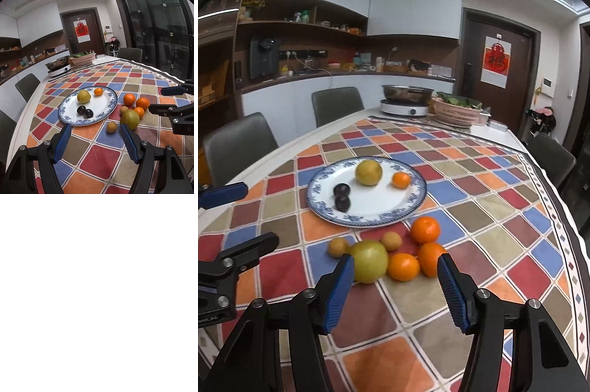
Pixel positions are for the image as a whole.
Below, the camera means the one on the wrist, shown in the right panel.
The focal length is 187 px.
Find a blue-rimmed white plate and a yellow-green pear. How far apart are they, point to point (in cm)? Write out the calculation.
Blue-rimmed white plate: at (411, 193), depth ≈ 32.8 cm
Yellow-green pear: at (368, 172), depth ≈ 32.2 cm
Difference in the image plane ≈ 8.4 cm
Depth difference = 32.8 - 32.2 = 0.6 cm
Straight-line distance = sqrt(difference in the image plane^2 + depth difference^2) = sqrt(8.4^2 + 0.6^2) = 8.4 cm
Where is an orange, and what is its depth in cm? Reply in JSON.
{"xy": [403, 266], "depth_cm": 19.7}
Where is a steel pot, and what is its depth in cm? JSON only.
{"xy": [406, 100], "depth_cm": 76.7}
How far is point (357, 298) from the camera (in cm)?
18.7
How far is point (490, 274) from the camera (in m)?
0.217
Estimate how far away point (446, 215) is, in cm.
30.2
